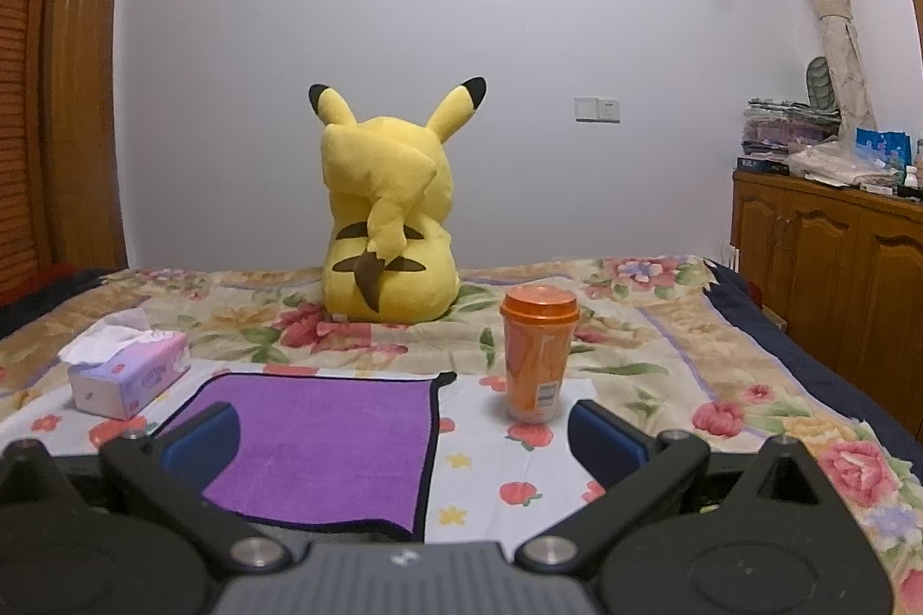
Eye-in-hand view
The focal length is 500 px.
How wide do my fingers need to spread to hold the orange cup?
about 0.066 m
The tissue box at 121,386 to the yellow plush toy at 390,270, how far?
about 0.468 m
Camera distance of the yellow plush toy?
about 0.824 m
